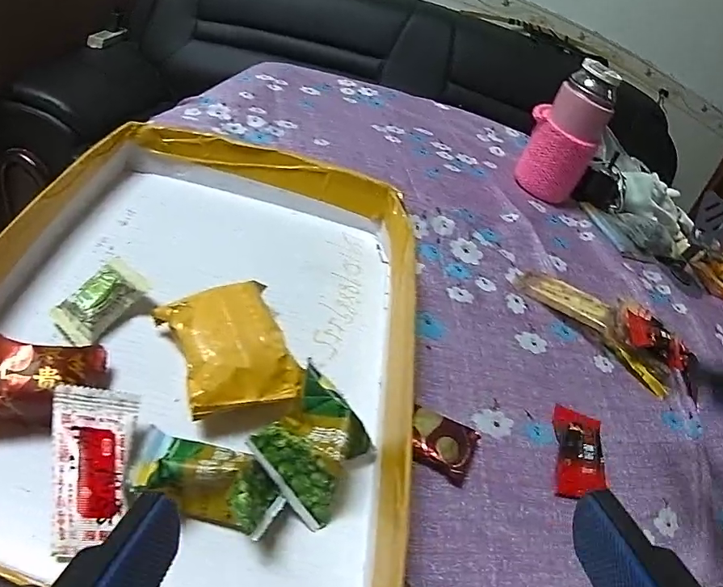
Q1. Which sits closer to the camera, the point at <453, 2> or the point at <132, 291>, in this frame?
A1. The point at <132, 291>

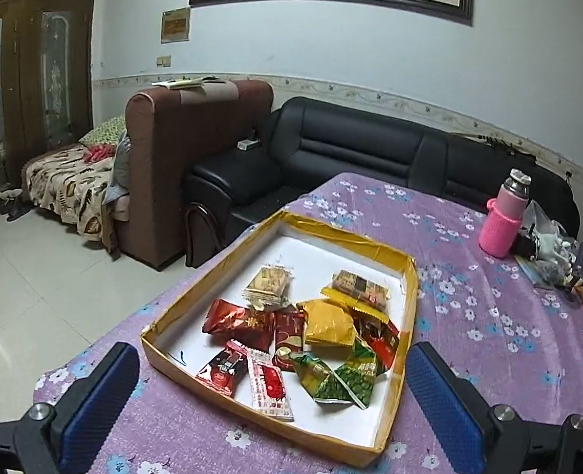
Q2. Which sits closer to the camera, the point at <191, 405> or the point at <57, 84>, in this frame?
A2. The point at <191, 405>

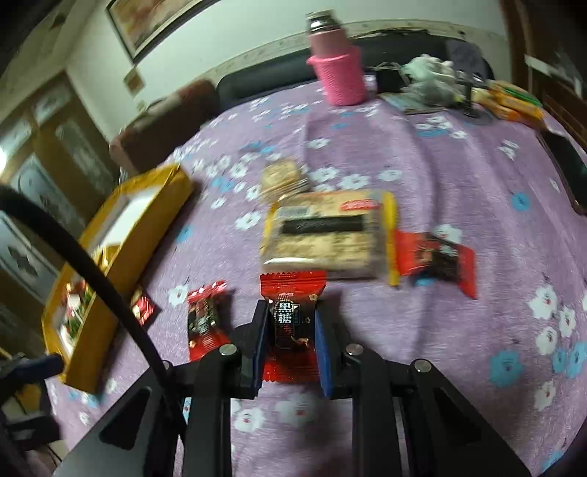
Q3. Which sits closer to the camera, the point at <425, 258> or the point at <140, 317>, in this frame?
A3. The point at <425, 258>

